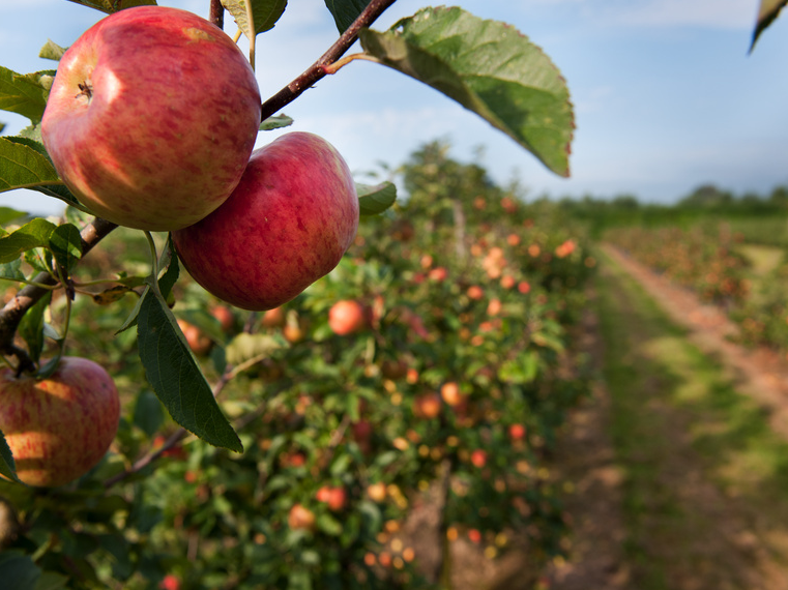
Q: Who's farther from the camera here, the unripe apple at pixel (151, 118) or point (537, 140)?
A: unripe apple at pixel (151, 118)
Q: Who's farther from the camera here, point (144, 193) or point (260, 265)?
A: point (260, 265)
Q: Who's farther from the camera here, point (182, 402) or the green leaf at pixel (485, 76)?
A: point (182, 402)
